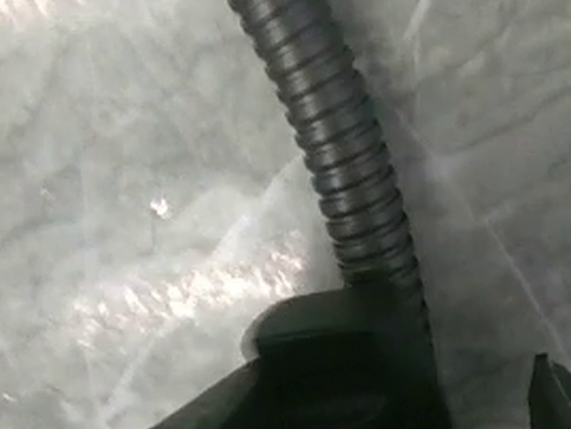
how far is pixel (x=287, y=277) from pixel (x=15, y=47) in real life
[mm] Answer: 61
Give the depth of pixel (x=563, y=221) relative to the camera. [mm] Answer: 140
58 mm — is pixel (x=497, y=58) closer than that to the camera? Answer yes or no. Answer: No
